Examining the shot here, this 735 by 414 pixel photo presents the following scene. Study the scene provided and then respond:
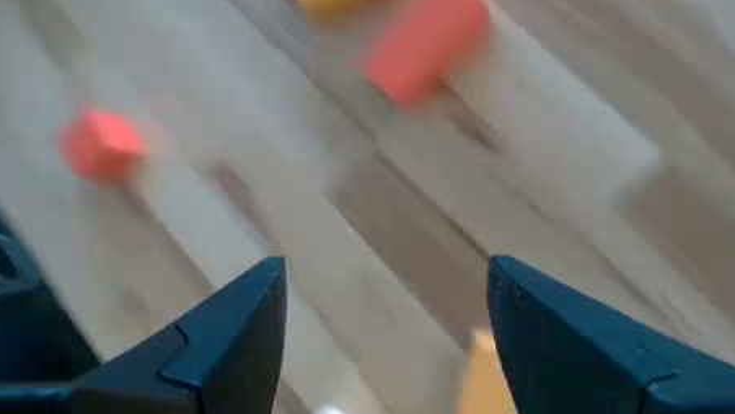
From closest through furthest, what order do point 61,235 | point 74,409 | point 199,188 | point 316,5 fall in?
point 74,409, point 316,5, point 199,188, point 61,235

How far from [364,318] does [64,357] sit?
20.5 cm

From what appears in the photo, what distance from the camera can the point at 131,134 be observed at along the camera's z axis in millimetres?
317

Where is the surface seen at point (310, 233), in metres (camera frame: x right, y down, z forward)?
(-0.031, 0.014, 0.289)

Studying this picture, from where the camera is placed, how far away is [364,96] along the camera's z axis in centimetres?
27.9

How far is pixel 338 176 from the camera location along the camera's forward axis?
0.28 metres

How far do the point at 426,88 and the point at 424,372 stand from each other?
0.471 ft

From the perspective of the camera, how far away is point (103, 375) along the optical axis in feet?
0.20

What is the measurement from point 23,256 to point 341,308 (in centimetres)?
22.1

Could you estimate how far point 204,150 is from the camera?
1.003 feet

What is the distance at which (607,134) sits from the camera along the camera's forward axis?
24.9cm

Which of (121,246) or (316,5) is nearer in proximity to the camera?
(316,5)

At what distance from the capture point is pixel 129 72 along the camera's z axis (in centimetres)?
31.9

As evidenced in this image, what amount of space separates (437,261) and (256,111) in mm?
130

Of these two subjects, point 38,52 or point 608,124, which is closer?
point 608,124

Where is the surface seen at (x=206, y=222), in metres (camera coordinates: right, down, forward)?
(-0.095, 0.009, 0.307)

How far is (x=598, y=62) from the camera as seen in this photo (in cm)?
24.9

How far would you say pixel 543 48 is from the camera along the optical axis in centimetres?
25.5

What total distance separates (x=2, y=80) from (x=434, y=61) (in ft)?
0.99

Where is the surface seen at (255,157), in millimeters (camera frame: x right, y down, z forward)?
(-64, -28, 297)

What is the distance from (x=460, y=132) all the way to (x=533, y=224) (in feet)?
0.19

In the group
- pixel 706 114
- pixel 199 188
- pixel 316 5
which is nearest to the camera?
pixel 706 114

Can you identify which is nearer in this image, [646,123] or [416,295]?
[646,123]
